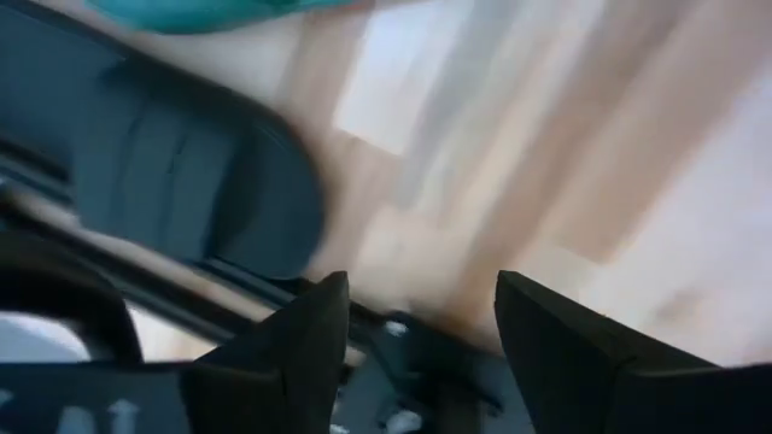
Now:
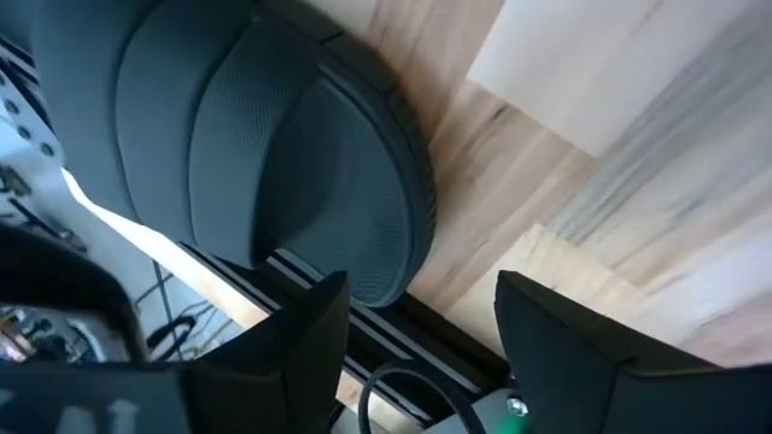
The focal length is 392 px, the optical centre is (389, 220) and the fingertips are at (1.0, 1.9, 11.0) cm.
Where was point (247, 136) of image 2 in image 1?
[208, 172]
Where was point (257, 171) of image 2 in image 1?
[213, 195]
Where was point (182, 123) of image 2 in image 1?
[168, 165]
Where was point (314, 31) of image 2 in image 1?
[247, 106]
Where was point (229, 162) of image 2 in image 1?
[195, 188]
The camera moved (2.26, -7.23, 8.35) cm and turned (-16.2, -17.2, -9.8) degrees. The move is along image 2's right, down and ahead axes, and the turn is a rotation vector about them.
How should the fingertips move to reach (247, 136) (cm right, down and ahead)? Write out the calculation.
Match in image 1: (208, 172)
Lens distortion: small
With the camera's turn undone = (208, 172) rotated by (16.2, 17.2, 9.8) degrees = (348, 40)
Parallax in x = 348 - 247 = 101 px
Pixels from centre = 348 - 389 = -41 px
Depth = (focal length * move right - pixels from centre * move ahead) / parallax = (392 * 2.26 - (-41) * 8.35) / 101 = (885.92 - (-342.35)) / 101 = 1228.27 / 101 = 12.2 cm
Right of the camera = (x - centre x) * depth / focal length = (247 - 389) * 12.2 / 392 = -4.4 cm
Down from the camera = (y - centre y) * depth / focal length = (136 - 220) * 12.2 / 392 = -2.6 cm
From the fingertips = (right, down, depth) - fingertips = (-4.4, -2.6, 12.2) - (1.0, 1.9, 11.0) = (-5.4, -4.5, 1.2) cm
Between the fingers? no
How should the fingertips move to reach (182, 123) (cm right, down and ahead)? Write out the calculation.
Match in image 1: (168, 165)
Lens distortion: small
With the camera's turn undone = (168, 165) rotated by (16.2, 17.2, 9.8) degrees = (313, 30)
Parallax in x = 313 - 182 = 131 px
Pixels from centre = 313 - 389 = -76 px
Depth = (focal length * move right - pixels from centre * move ahead) / parallax = (392 * 2.26 - (-76) * 8.35) / 131 = (885.92 - (-634.6)) / 131 = 1520.52 / 131 = 11.6 cm
Right of the camera = (x - centre x) * depth / focal length = (182 - 389) * 11.6 / 392 = -6.1 cm
Down from the camera = (y - centre y) * depth / focal length = (123 - 220) * 11.6 / 392 = -2.9 cm
From the fingertips = (right, down, depth) - fingertips = (-6.1, -2.9, 11.6) - (1.0, 1.9, 11.0) = (-7.1, -4.8, 0.6) cm
Between the fingers? no
